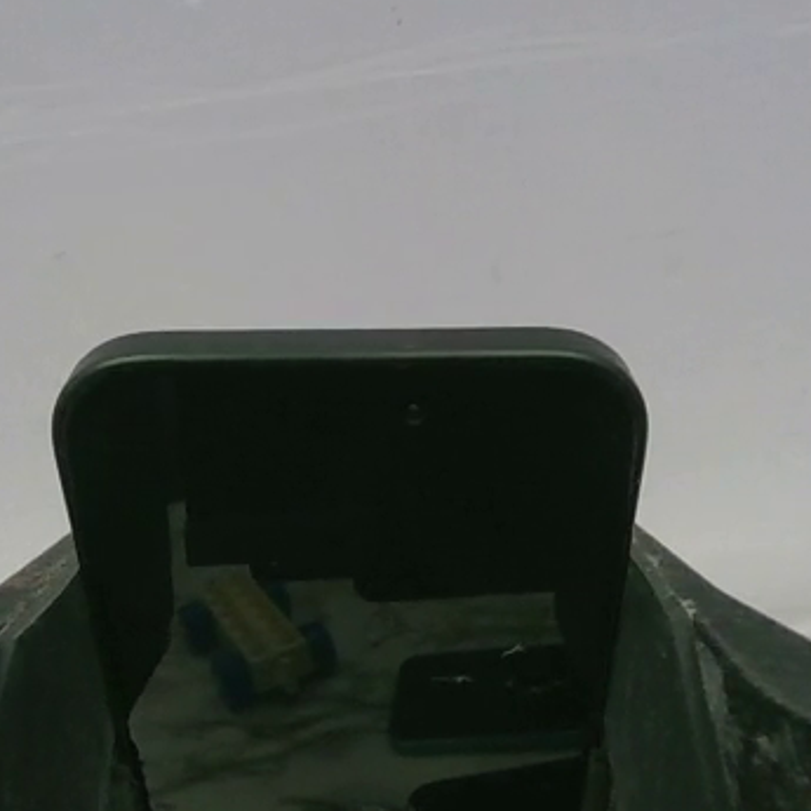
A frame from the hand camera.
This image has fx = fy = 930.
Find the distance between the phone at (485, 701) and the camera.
12.8 cm
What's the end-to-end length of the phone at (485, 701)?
2.7 cm
